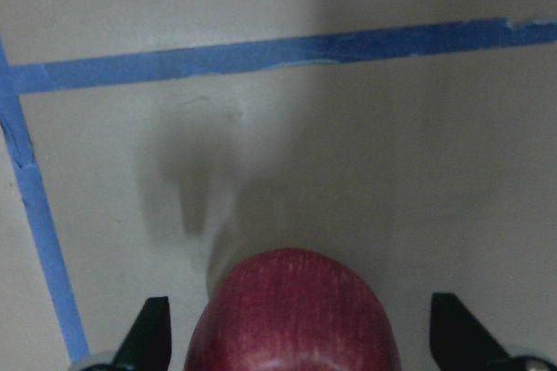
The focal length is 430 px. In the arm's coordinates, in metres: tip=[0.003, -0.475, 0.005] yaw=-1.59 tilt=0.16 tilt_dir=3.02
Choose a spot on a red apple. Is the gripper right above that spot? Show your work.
Red apple: pixel (291, 310)
Going straight down, the gripper lands at: (295, 278)
Offset right in the picture ≈ -0.003 m
Offset up in the picture ≈ 0.013 m, after correcting for the viewing angle (in raw pixels, the point is below the landing spot)
Picture right, in the arm's axes = (cos(yaw), sin(yaw)) = (cos(-1.59), sin(-1.59)) = (-0.019, -1.000)
Picture up, in the arm's axes = (-sin(yaw), cos(yaw)) = (1.000, -0.019)
Move = offset right × picture right + offset up × picture up = -0.003 × (-0.019, -1.000) + 0.013 × (1.000, -0.019) = (0.013, 0.003) m
New position = tip + move = (0.003, -0.475) + (0.013, 0.003) = (0.016, -0.472) m
Length of the move = √(0.013² + 0.003²) = 0.013 m
Lined up (within 0.02 m)? 0.013 < 0.02, so yes
